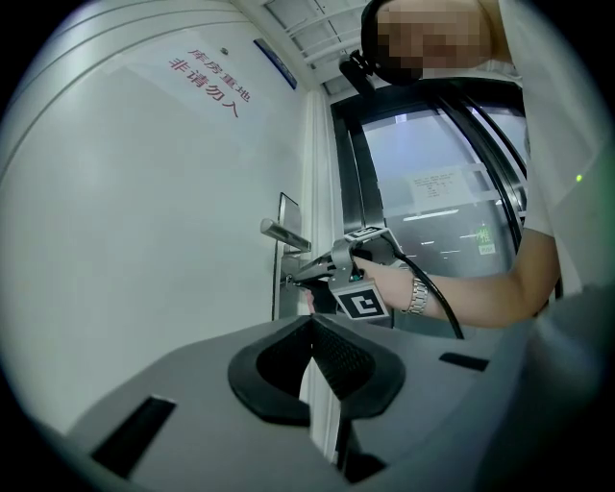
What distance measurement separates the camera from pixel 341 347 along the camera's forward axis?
69 mm

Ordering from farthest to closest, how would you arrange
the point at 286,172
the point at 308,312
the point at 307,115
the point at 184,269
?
the point at 307,115, the point at 286,172, the point at 308,312, the point at 184,269

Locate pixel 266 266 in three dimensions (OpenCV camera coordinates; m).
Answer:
(-0.077, 0.042, 0.265)

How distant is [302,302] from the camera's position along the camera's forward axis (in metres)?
0.327

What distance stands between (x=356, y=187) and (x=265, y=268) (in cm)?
72.2

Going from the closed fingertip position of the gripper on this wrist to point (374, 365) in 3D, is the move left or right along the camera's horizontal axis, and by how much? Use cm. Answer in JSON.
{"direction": "right", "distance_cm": 1.9}

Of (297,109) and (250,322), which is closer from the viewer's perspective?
(250,322)

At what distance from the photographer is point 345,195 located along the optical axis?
2.485 ft

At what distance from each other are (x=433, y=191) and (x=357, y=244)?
2.347 ft

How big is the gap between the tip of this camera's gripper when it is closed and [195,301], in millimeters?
154

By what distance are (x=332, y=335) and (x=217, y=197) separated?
0.227m

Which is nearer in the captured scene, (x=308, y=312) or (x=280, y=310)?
(x=280, y=310)

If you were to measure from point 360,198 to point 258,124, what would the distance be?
2.109ft

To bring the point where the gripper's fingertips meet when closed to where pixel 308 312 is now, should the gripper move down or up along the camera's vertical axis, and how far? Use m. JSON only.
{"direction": "down", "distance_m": 0.103}

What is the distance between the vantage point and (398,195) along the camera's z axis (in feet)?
2.220

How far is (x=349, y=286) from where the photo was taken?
6.24 inches

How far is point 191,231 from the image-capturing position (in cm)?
15.7

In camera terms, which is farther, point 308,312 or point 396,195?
point 396,195

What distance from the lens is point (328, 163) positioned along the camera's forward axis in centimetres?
50.7

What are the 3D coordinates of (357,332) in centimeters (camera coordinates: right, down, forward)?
(2.8, 5.0, 7.3)

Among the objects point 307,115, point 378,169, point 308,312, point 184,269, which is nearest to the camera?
point 184,269

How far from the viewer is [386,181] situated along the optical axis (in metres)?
0.727

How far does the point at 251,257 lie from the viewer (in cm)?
23.7

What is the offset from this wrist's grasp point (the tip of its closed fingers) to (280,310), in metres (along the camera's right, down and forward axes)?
(-0.062, 0.077, 0.157)

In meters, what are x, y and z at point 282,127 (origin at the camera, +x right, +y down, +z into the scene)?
(-0.076, -0.346, 0.357)

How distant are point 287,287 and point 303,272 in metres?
0.061

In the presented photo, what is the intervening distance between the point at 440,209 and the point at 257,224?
799 millimetres
